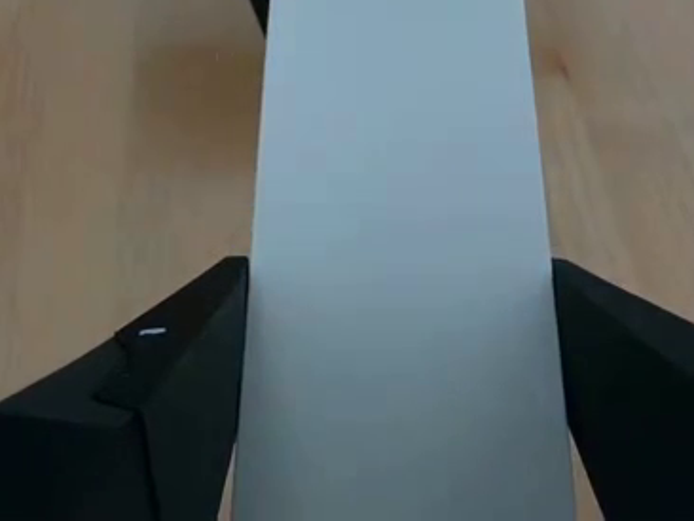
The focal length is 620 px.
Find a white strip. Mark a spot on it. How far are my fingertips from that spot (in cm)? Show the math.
Where the fingertips would meet: at (393, 288), depth ≈ 10.9 cm
White strip: at (404, 419), depth ≈ 9.2 cm
Forward = object depth - fingertip depth = 9.2 - 10.9 = -1.7 cm
Right of the fingertips ≈ 0.0 cm
Down from the fingertips ≈ 1.7 cm
Total distance = √(forward² + right² + down²) = √((-1.7)² + 0.0² + 1.7²) = 2.4 cm
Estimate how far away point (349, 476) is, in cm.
8.9
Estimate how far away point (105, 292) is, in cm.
16.0
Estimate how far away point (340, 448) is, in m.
0.09
